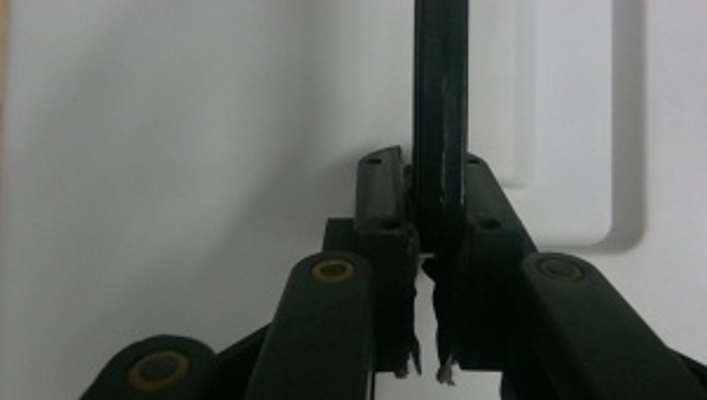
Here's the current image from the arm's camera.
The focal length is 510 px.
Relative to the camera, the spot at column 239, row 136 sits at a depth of 12.7 cm.
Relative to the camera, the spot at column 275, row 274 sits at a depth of 13.2 cm.
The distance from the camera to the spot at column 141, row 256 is 12.9 cm.
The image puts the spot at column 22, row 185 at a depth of 14.2 cm.
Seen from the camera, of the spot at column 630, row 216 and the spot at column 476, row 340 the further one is the spot at column 630, row 216.
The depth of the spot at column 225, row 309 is 13.1 cm.
